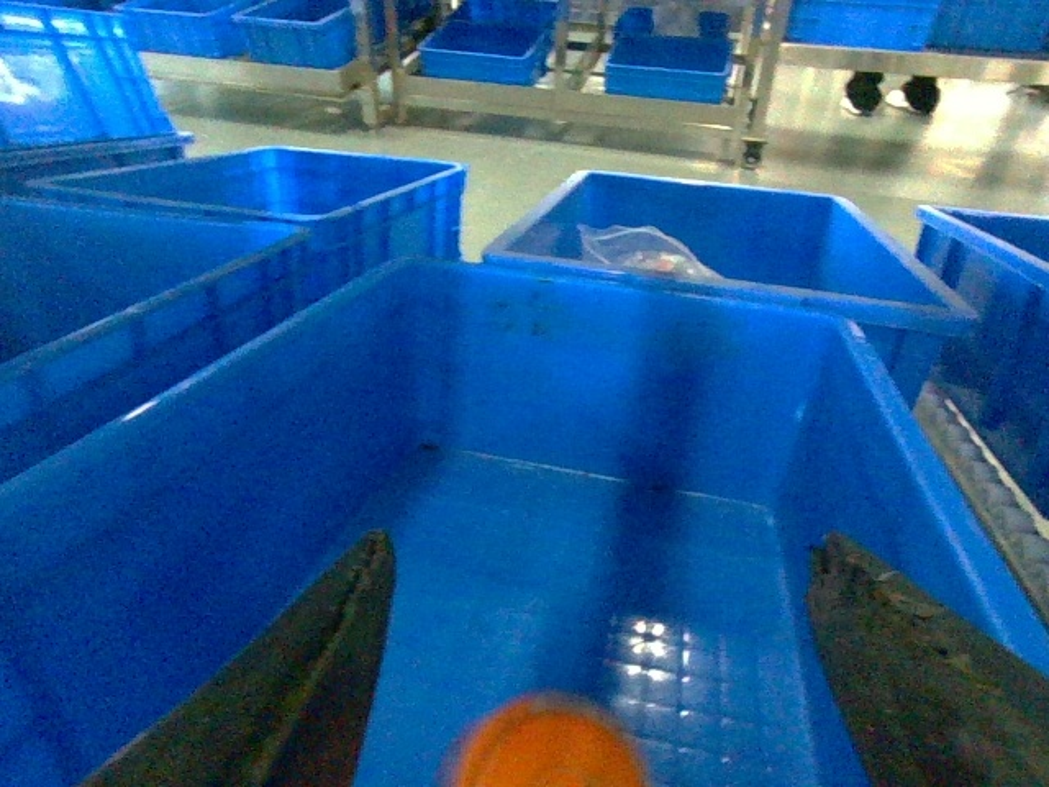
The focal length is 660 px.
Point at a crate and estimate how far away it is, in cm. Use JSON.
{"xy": [592, 459], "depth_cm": 52.1}
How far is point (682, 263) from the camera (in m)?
0.645
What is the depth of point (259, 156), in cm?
94.4
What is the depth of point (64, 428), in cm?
31.5
